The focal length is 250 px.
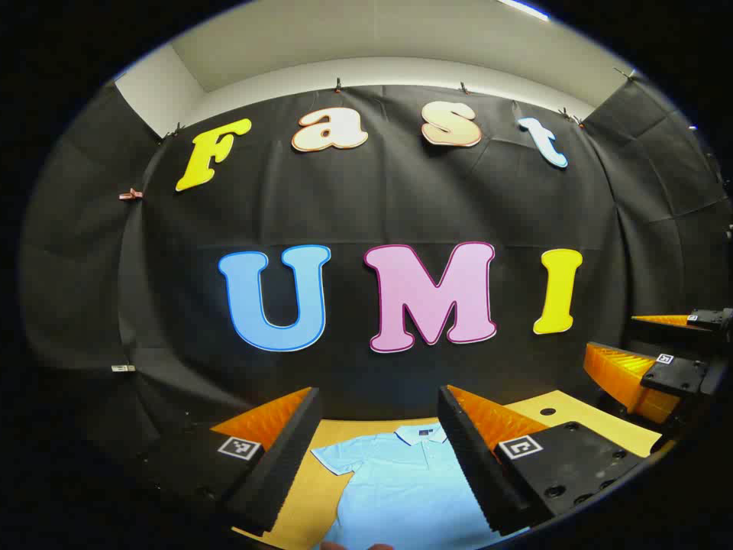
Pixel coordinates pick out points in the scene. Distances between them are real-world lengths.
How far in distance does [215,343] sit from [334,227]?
530 millimetres

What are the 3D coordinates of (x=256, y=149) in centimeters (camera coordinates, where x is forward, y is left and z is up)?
(65.8, 37.1, 47.7)

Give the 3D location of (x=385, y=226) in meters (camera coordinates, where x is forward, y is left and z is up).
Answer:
(0.624, -0.050, 0.144)

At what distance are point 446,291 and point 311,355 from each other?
1.344 feet

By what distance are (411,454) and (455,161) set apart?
950 mm

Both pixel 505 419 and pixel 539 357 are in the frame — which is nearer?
pixel 505 419

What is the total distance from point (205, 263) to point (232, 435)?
2.329 ft

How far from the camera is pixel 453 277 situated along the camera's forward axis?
60.6 cm

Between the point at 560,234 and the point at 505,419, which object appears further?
the point at 560,234

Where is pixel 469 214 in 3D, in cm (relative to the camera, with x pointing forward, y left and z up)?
(62.2, -28.5, 19.5)

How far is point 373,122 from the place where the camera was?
25.85 inches

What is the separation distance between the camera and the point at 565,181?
0.611 meters

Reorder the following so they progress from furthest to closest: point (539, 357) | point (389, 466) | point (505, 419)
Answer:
point (539, 357) → point (389, 466) → point (505, 419)

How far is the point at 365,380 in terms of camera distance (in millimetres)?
625

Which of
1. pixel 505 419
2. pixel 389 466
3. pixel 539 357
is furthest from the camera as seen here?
pixel 539 357

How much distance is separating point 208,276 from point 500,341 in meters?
0.882

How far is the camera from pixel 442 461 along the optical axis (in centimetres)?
40.4

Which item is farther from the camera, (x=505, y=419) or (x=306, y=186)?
(x=306, y=186)

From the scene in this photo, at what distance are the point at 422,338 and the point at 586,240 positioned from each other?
0.708 m

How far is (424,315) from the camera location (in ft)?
1.980

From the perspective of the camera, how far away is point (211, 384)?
0.615 metres

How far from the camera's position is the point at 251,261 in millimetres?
621

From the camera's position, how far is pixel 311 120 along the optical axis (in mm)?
670
